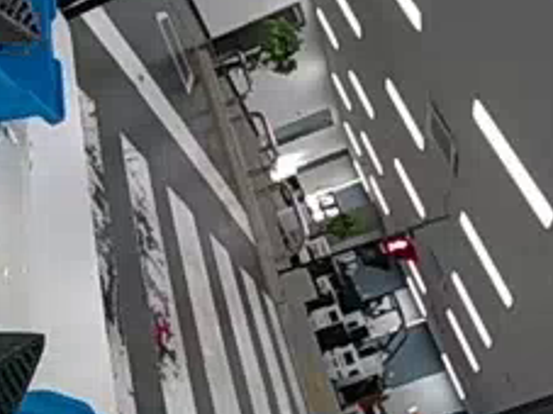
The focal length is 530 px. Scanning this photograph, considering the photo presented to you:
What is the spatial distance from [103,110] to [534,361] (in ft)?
18.331

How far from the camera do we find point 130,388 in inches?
90.53

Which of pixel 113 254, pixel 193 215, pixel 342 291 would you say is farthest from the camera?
pixel 342 291

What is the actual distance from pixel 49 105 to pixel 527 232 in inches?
201.69

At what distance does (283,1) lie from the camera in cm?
851.8

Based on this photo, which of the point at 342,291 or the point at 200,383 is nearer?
the point at 200,383

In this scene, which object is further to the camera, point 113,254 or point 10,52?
point 113,254

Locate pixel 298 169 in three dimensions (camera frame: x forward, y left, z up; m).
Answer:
(8.725, -0.337, 0.627)

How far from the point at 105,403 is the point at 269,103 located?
27.355 ft

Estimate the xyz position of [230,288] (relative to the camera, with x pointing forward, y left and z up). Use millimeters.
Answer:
(4797, 429, -733)

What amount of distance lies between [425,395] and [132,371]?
10.059 meters

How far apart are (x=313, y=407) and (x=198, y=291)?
3.609 meters

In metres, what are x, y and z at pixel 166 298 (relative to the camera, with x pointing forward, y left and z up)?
(3.120, 0.656, -0.540)

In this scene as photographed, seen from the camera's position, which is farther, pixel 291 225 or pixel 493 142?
pixel 291 225

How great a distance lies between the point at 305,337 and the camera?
24.594ft

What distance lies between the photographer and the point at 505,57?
4.047 metres

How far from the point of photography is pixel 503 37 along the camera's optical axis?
12.992 ft

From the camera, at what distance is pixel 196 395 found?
3025 mm

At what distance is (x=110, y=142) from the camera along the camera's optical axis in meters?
3.203

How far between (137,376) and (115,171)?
1.239 meters

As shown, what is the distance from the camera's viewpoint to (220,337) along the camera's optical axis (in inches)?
154.78

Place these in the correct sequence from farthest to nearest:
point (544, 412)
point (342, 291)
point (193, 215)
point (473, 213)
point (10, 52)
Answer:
1. point (342, 291)
2. point (473, 213)
3. point (193, 215)
4. point (544, 412)
5. point (10, 52)

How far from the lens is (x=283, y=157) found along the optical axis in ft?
28.701
